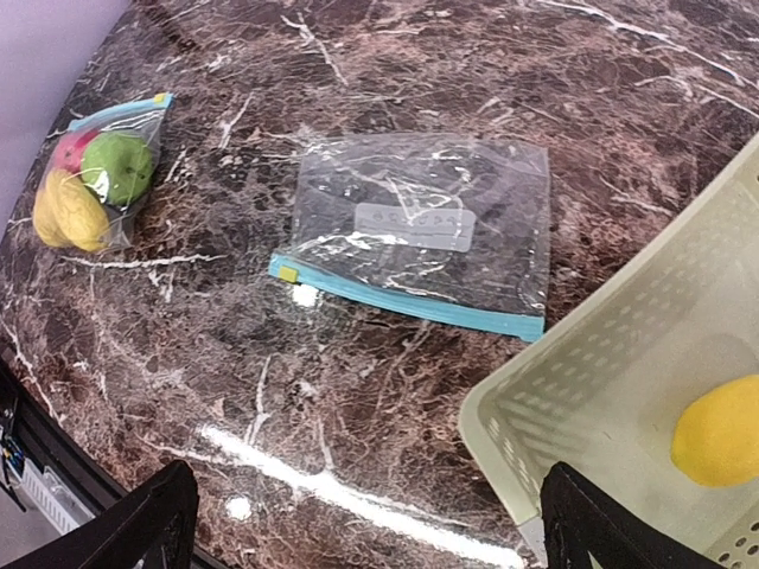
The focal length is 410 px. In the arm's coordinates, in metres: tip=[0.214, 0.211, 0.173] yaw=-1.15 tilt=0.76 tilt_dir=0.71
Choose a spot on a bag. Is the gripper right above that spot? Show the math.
Bag: at (93, 189)
Spot straight below the gripper: (439, 433)
Offset right in the picture: about -0.311 m
Offset up in the picture: about 0.207 m
Picture right, in the arm's axes = (cos(yaw), sin(yaw)) = (cos(-1.15), sin(-1.15)) = (0.408, -0.913)
Picture up, in the arm's axes = (-sin(yaw), cos(yaw)) = (0.913, 0.408)
Move = offset right * picture right + offset up * picture up = -0.311 * (0.408, -0.913) + 0.207 * (0.913, 0.408) = (0.062, 0.368) m
Target = tip + move = (0.214, 0.211) + (0.062, 0.368) = (0.276, 0.579) m
Length of the move = sqrt(0.062^2 + 0.368^2) = 0.373 m
Lined up (within 0.02 m)? 0.373 >= 0.02, so no
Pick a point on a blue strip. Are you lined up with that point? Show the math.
Blue strip: at (523, 326)
Spot straight below the gripper: (439, 433)
Offset right in the picture: about 0.057 m
Offset up in the picture: about 0.064 m
Picture right, in the arm's axes = (cos(yaw), sin(yaw)) = (cos(-1.15), sin(-1.15)) = (0.408, -0.913)
Picture up, in the arm's axes = (-sin(yaw), cos(yaw)) = (0.913, 0.408)
Move = offset right * picture right + offset up * picture up = 0.057 * (0.408, -0.913) + 0.064 * (0.913, 0.408) = (0.082, -0.026) m
Target = tip + move = (0.214, 0.211) + (0.082, -0.026) = (0.296, 0.185) m
Length of the move = sqrt(0.082^2 + (-0.026)^2) = 0.086 m
Lined up (within 0.02 m)? 0.086 >= 0.02, so no
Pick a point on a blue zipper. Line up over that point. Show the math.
Blue zipper: at (161, 100)
Spot straight below the gripper: (439, 433)
Offset right in the picture: about -0.238 m
Offset up in the picture: about 0.291 m
Picture right, in the arm's axes = (cos(yaw), sin(yaw)) = (cos(-1.15), sin(-1.15)) = (0.408, -0.913)
Picture up, in the arm's axes = (-sin(yaw), cos(yaw)) = (0.913, 0.408)
Move = offset right * picture right + offset up * picture up = -0.238 * (0.408, -0.913) + 0.291 * (0.913, 0.408) = (0.169, 0.336) m
Target = tip + move = (0.214, 0.211) + (0.169, 0.336) = (0.383, 0.547) m
Length of the move = sqrt(0.169^2 + 0.336^2) = 0.376 m
Lined up before moving (within 0.02 m)? 0.376 >= 0.02, so no
